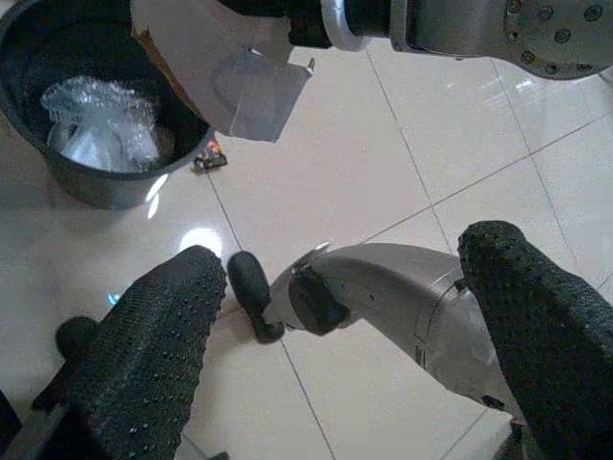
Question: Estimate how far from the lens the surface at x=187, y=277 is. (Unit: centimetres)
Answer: 8.3

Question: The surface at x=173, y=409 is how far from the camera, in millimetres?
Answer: 73

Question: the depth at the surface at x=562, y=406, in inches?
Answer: 2.6

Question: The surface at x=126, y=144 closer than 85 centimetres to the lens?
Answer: Yes.

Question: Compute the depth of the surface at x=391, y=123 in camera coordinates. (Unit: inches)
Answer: 38.1

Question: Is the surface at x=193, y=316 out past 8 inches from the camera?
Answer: No.

